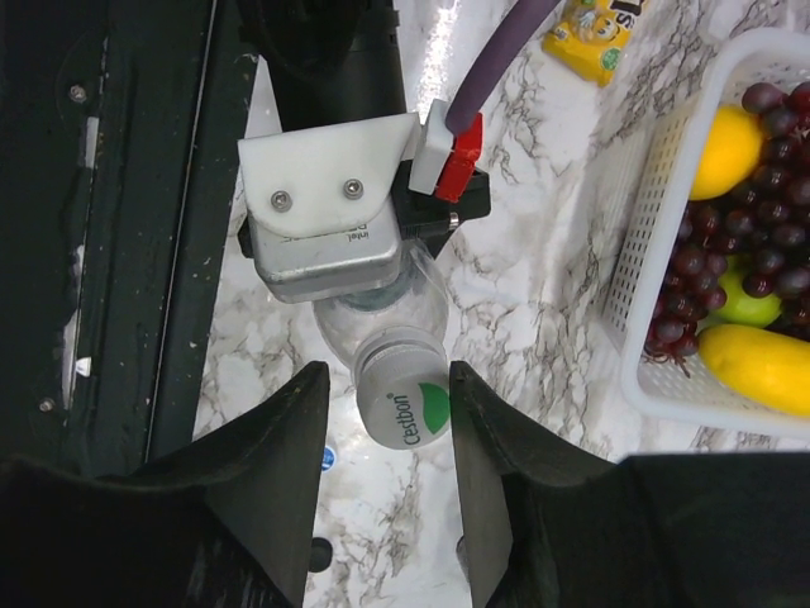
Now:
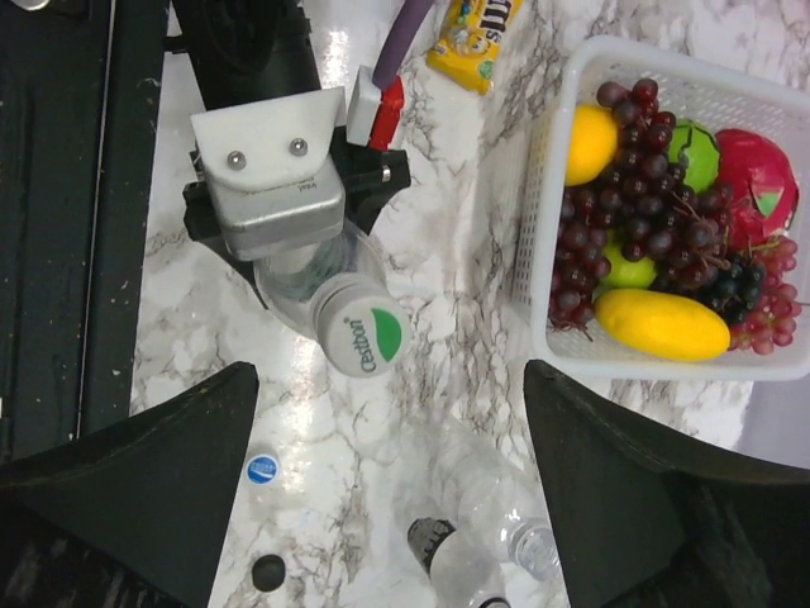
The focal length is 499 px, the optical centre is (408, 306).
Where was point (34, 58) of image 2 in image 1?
[141, 31]
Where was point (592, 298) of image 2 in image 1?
[697, 329]
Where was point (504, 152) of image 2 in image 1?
[617, 154]
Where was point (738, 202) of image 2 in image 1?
out of view
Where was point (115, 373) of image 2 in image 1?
[192, 345]
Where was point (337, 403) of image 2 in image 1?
hidden
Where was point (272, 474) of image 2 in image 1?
[330, 464]
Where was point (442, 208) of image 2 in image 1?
[538, 211]
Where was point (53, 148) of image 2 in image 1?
[151, 122]
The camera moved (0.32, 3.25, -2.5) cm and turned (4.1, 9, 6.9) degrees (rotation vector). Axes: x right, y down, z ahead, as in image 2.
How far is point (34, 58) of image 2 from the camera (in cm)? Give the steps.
In image 1: (141, 31)
Lens distortion: small
With the camera's turn undone = (141, 31) rotated by (-4.1, -9, -6.9) degrees = (10, 90)
Parallax in y = 90 − 58 = 32 px
Pixels from centre = 90 − 306 = -216 px
Depth = (focal length × move down − pixels from centre × move ahead) ÷ parallax = (499 × 3.25 − (-216) × (-2.5)) ÷ 32 = (1621.75 − 540) ÷ 32 = 1081.75 ÷ 32 = 33.8 cm
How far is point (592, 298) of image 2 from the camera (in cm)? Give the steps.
In image 1: (697, 329)
Lens distortion: small
With the camera's turn undone = (697, 329) rotated by (-4.1, -9, -6.9) degrees = (604, 334)
Parallax in y = 334 − 298 = 36 px
Pixels from centre = 334 − 306 = 28 px
Depth = (focal length × move down − pixels from centre × move ahead) ÷ parallax = (499 × 3.25 − 28 × (-2.5)) ÷ 36 = (1621.75 − (-70)) ÷ 36 = 1691.75 ÷ 36 = 47.0 cm
